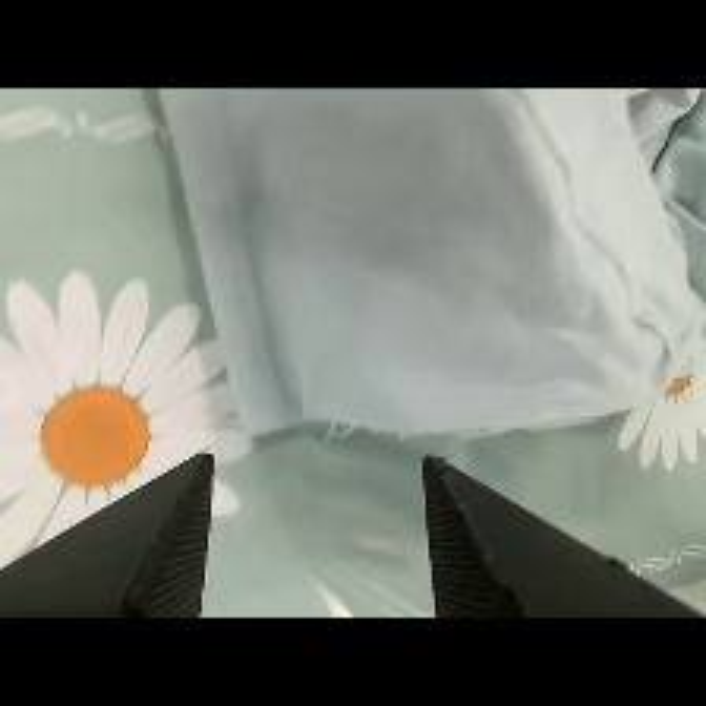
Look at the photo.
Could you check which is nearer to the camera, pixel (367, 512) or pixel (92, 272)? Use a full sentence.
Weighing pixel (367, 512) against pixel (92, 272) for camera distance, the nearer is pixel (92, 272).
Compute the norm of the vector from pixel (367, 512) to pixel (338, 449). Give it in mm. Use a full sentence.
Measured in 3D, the distance from pixel (367, 512) to pixel (338, 449) is 31mm.
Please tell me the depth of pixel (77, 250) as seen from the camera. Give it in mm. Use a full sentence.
Measured from the camera, pixel (77, 250) is 265mm away.
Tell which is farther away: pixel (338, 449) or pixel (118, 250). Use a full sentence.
Of pixel (338, 449) and pixel (118, 250), the one with the larger depth is pixel (338, 449).
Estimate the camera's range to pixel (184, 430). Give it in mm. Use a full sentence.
From where the picture was taken, pixel (184, 430) is about 284mm away.
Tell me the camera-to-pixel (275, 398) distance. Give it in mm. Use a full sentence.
The camera sees pixel (275, 398) at a depth of 302mm.
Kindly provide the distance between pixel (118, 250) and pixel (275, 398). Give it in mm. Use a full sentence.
The actual distance between pixel (118, 250) and pixel (275, 398) is close to 83mm.
